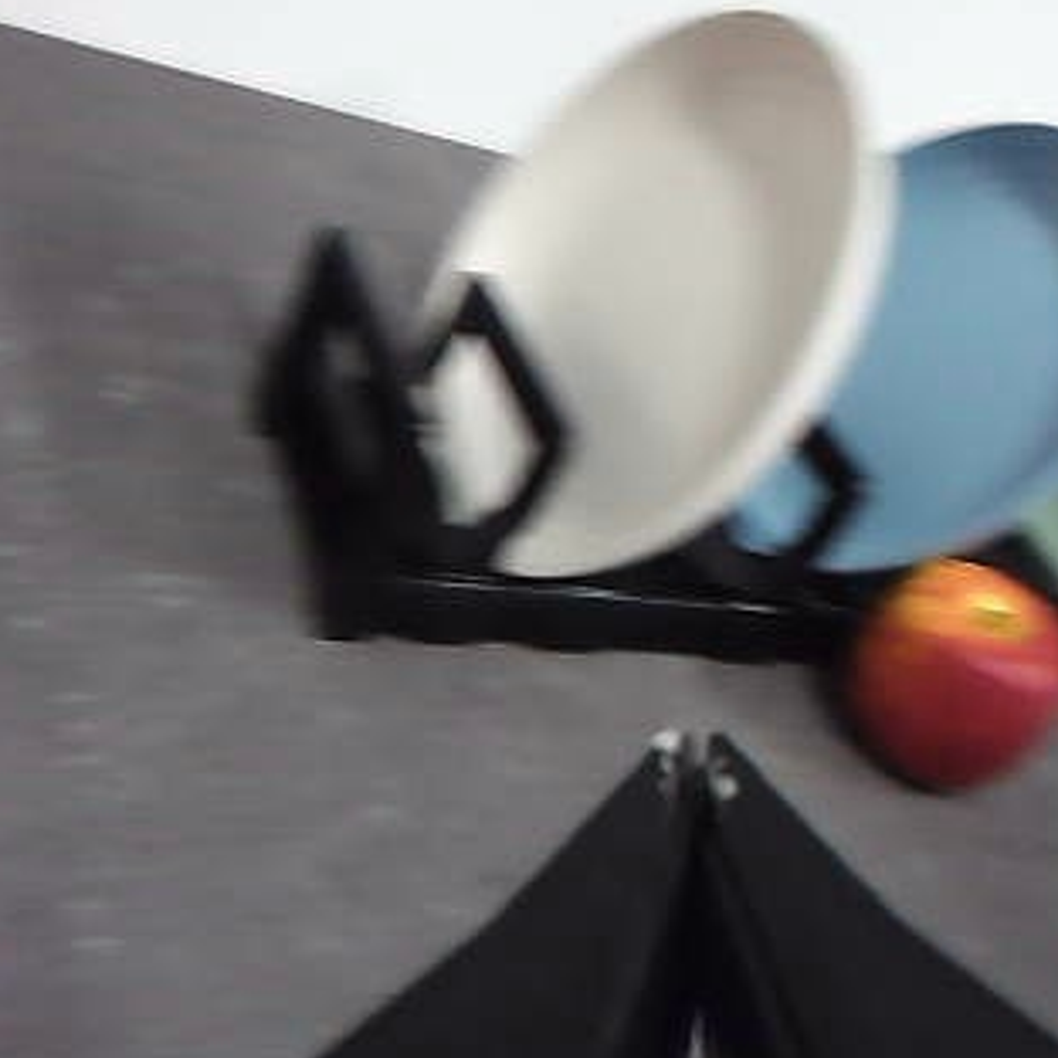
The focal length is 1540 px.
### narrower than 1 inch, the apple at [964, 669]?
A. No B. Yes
A

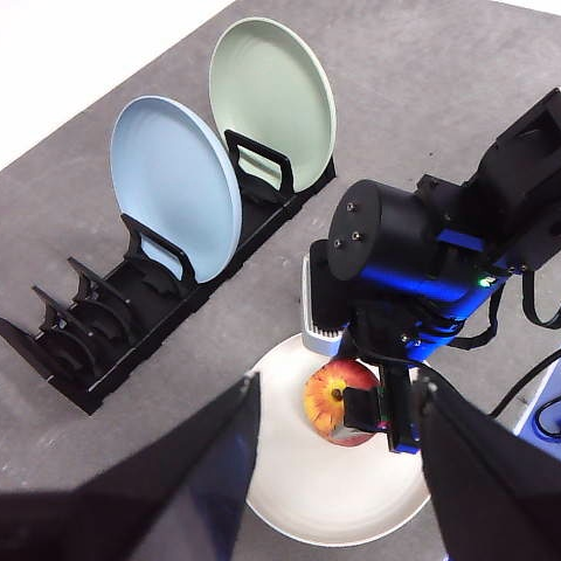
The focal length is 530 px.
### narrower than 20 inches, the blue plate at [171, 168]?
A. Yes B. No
A

